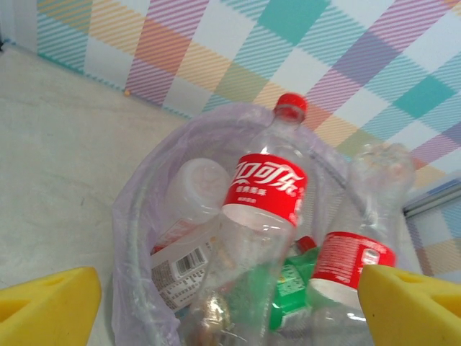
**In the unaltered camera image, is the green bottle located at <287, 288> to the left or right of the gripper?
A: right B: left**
A: right

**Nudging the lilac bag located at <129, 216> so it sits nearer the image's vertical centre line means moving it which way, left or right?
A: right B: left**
A: right

